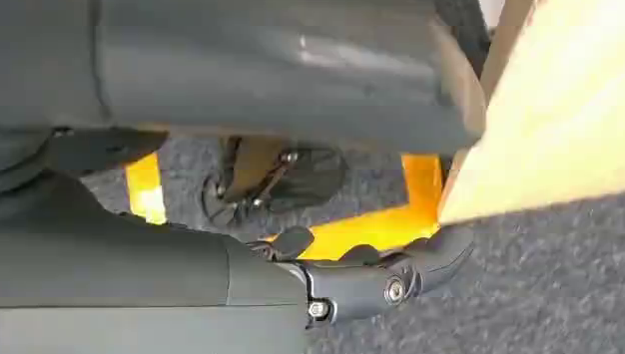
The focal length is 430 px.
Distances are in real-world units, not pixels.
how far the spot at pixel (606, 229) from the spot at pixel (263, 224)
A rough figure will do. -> Around 54 cm.
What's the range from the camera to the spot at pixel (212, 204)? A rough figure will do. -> Around 75 cm.
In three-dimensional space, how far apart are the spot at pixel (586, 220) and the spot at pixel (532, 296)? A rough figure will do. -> Around 15 cm.
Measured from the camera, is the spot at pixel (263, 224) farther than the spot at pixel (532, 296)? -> Yep.
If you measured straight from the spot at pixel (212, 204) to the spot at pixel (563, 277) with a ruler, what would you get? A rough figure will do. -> Around 57 cm.
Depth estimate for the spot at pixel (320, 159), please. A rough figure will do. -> Around 71 cm.
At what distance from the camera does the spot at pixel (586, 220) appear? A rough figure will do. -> Around 62 cm.
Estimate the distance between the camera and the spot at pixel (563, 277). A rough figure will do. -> Around 61 cm.
